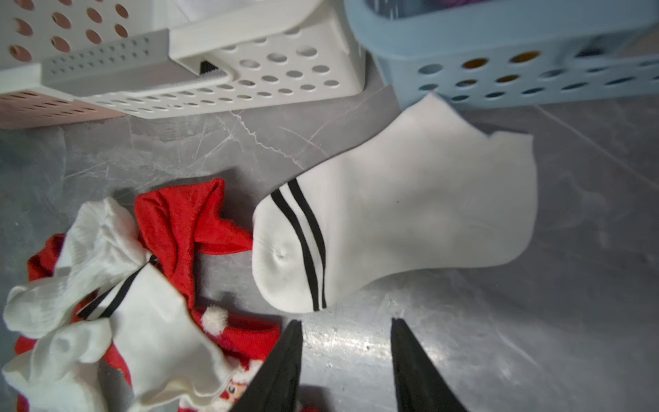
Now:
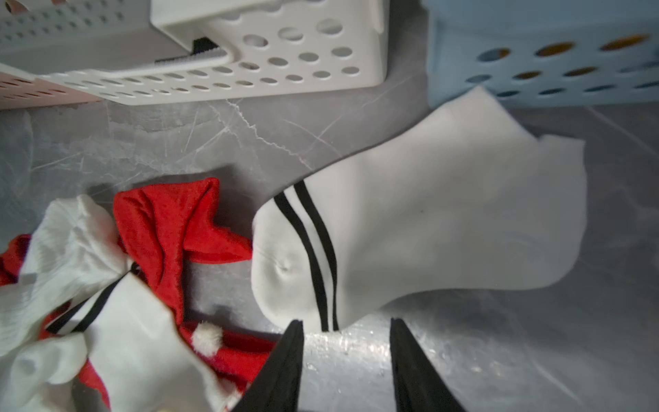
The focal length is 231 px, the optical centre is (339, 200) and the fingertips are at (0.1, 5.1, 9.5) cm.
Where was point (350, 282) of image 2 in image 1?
[337, 266]
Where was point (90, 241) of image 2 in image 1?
[115, 237]
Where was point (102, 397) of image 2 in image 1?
[124, 376]
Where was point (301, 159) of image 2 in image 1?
[295, 160]
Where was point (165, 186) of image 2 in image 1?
[179, 187]
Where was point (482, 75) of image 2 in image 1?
[430, 84]
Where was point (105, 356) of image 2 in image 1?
[127, 338]
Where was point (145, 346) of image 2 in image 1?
[161, 329]
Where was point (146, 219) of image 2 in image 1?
[162, 216]
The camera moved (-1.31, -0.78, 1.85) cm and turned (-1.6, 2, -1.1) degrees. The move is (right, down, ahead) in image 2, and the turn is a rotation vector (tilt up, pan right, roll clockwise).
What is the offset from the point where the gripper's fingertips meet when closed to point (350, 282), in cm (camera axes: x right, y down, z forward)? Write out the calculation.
Match in image 1: (337, 266)
Lens distortion: small
With the camera's turn undone = (337, 266) rotated by (1.6, -2, 1.1) degrees = (328, 259)
Disparity in y = 259 - 282 = -23 px
Pixels from centre = 259 - 200 = 59 px
Depth = (focal length * move down - pixels from centre * move ahead) / disparity = (231 * (-0.78) - 59 * 1.85) / (-23) = (-180.18 - 109.15) / (-23) = -289.33 / (-23) = 12.6 cm
Right of the camera ≈ 0.6 cm
Down from the camera ≈ 4.2 cm
Offset = (right, down, depth) - fingertips = (0.6, 4.2, 12.6) - (0.1, 5.1, 9.5) = (0.5, -0.9, 3.1) cm
Between the fingers? no
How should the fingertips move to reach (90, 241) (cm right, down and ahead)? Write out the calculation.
Match in image 1: (115, 237)
Lens distortion: small
With the camera's turn undone = (115, 237) rotated by (1.6, -2, 1.1) degrees = (99, 227)
Disparity in y = 227 - 241 = -14 px
Pixels from centre = 227 - 200 = 27 px
Depth = (focal length * move down - pixels from centre * move ahead) / disparity = (231 * (-0.78) - 27 * 1.85) / (-14) = (-180.18 - 49.95) / (-14) = -230.13 / (-14) = 16.4 cm
Right of the camera ≈ -17.8 cm
Down from the camera ≈ 2.8 cm
Offset = (right, down, depth) - fingertips = (-17.8, 2.8, 16.4) - (0.1, 5.1, 9.5) = (-17.9, -2.3, 6.9) cm
Between the fingers? no
